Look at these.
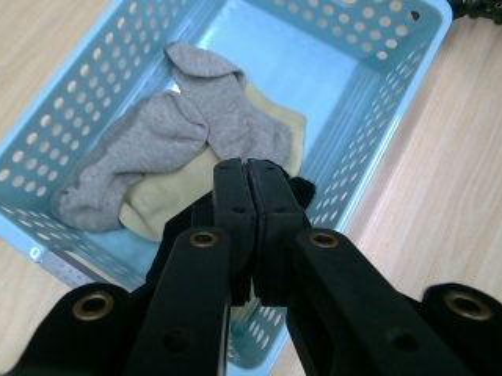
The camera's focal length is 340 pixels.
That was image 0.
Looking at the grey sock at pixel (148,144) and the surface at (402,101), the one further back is the grey sock at pixel (148,144).
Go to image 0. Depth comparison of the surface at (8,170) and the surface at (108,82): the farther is the surface at (108,82).
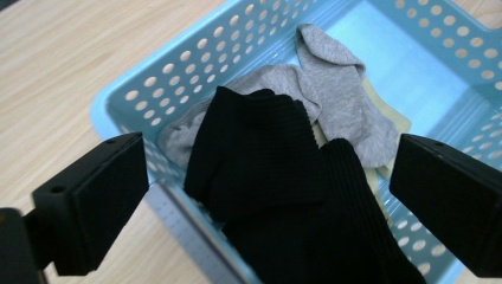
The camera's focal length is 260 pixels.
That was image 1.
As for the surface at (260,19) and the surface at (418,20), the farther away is the surface at (418,20).
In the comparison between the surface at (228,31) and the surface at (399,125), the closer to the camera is the surface at (228,31).
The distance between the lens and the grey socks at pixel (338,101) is 23 centimetres.
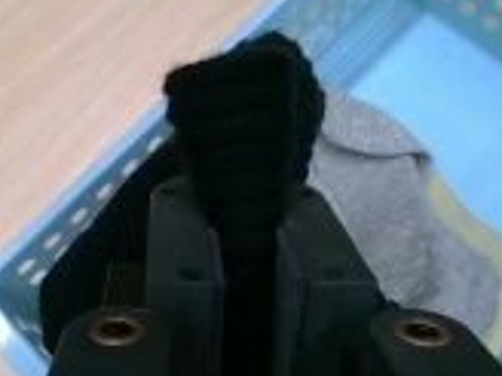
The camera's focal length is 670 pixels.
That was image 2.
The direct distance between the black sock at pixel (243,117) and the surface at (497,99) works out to 31 centimetres.
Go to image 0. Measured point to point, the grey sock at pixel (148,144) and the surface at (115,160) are 3 centimetres apart.
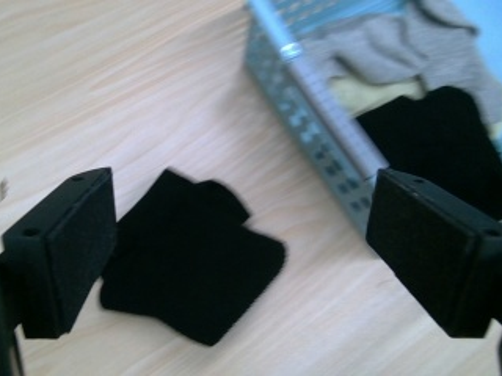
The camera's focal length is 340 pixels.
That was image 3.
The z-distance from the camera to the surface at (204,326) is 22 centimetres.
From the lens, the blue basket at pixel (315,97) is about 19 centimetres away.
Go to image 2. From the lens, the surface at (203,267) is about 9 centimetres away.
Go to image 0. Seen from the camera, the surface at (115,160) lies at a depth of 27 centimetres.
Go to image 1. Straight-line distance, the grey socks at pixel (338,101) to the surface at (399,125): 6 centimetres.
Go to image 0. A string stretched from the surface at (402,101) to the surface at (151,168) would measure 19 centimetres.
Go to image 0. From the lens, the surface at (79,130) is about 26 centimetres away.
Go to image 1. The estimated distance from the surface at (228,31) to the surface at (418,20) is 20 centimetres.
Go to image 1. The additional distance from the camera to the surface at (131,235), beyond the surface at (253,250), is 5 centimetres.
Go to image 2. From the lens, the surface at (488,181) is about 36 centimetres away.
